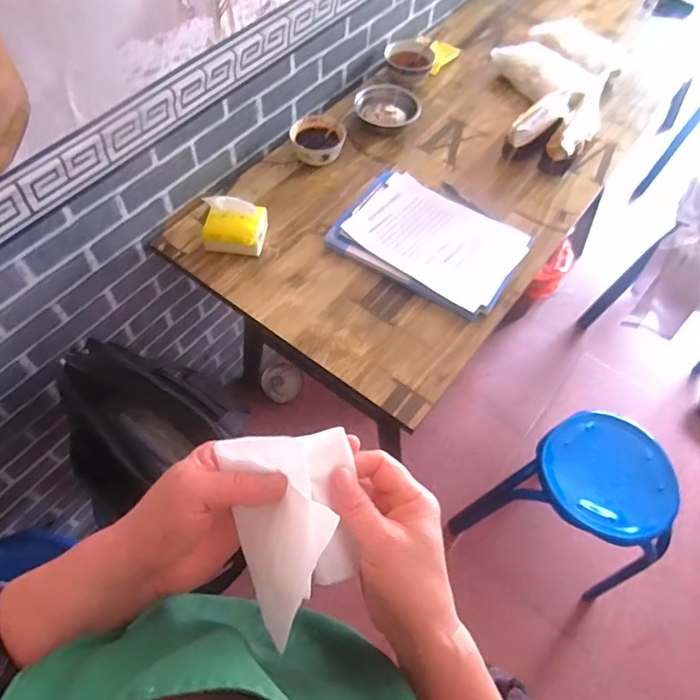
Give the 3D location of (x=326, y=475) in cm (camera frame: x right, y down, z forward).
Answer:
(-1.6, 8.4, 34.5)

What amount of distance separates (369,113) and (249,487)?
105.4cm

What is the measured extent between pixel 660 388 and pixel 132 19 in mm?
1693

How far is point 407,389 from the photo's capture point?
842 mm

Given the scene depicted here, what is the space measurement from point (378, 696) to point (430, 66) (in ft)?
4.244

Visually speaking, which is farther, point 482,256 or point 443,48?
point 443,48

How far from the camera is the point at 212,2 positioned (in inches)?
32.55

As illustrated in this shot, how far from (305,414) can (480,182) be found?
85.4cm

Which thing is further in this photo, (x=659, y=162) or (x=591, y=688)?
(x=659, y=162)

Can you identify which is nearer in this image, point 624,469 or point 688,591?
point 624,469

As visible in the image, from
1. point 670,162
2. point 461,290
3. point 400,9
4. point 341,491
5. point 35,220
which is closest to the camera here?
point 341,491

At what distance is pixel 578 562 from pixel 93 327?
129.3cm

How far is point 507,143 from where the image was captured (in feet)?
3.644

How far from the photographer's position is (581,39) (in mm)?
1266

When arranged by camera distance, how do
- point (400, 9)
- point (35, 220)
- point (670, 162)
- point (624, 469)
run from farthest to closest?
point (670, 162) → point (400, 9) → point (624, 469) → point (35, 220)

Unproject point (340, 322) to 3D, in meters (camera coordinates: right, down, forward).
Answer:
(-0.018, -0.048, 0.906)

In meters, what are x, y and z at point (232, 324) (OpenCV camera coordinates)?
(-0.321, -0.068, 1.412)

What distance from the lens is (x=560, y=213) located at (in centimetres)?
107.7

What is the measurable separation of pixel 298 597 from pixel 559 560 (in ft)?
4.261

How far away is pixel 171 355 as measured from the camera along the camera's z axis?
1.263 metres

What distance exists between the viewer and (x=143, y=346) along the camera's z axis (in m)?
1.147

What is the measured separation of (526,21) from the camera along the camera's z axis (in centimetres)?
143.7

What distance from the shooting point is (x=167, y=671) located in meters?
0.246
